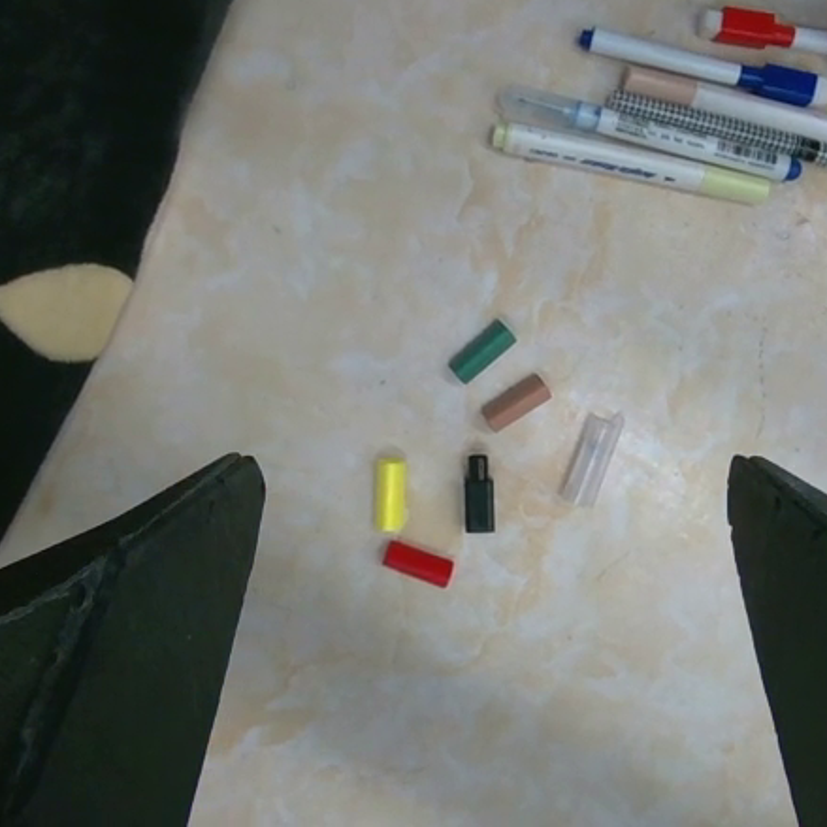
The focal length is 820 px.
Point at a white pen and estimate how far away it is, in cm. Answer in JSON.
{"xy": [530, 106], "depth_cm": 35.4}
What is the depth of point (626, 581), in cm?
36.9
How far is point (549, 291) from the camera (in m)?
0.362
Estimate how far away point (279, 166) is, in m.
0.354
